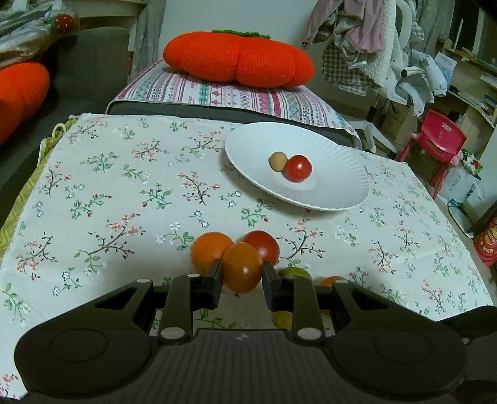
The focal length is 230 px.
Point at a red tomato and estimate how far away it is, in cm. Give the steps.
Location: (264, 245)
Endpoints: (249, 232), (278, 258)
Apparent span = sqrt((278 - 249)^2 + (258 - 232)^2) = 39 px
Physical span: about 3.6 cm
Distance = focal length * physical span / apparent span = 230 * 3.6 / 39 = 21.2 cm
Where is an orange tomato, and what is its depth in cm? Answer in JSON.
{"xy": [242, 267], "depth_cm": 14.5}
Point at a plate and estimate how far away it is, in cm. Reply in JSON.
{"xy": [329, 193], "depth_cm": 30.6}
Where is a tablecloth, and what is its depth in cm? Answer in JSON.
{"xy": [124, 186], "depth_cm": 25.8}
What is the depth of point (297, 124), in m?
0.450
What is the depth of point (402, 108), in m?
1.519
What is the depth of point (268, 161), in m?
0.342
